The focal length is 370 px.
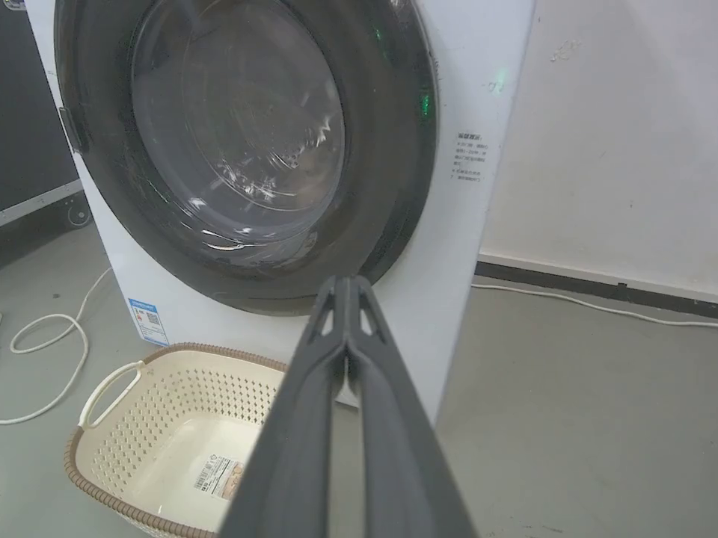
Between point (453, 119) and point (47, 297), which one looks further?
point (47, 297)

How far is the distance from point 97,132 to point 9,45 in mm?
817

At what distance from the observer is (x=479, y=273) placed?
104.2 centimetres

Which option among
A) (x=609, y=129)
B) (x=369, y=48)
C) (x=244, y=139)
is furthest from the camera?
(x=609, y=129)

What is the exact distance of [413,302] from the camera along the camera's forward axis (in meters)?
0.482

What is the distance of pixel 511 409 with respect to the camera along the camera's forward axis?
2.265 feet

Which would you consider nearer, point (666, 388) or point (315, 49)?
point (315, 49)

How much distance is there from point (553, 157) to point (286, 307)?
713mm

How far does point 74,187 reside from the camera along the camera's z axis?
114.7cm

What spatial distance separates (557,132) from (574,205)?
7.09 inches

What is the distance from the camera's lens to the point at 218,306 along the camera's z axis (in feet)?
1.999

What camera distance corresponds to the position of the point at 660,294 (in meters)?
0.921

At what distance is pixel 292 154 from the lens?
0.469 m

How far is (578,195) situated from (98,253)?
1366 millimetres

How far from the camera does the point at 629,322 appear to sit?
2.960 ft

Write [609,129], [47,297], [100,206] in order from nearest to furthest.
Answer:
[100,206]
[609,129]
[47,297]

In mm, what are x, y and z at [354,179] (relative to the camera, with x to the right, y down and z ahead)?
(-5, -93, 380)

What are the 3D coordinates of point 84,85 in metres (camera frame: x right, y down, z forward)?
(-0.350, -0.235, 0.434)

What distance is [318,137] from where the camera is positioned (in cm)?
43.9

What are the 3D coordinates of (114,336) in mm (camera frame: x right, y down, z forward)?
(-560, 155, 797)

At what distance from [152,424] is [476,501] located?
51.7 centimetres

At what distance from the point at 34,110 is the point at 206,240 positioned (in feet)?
3.136
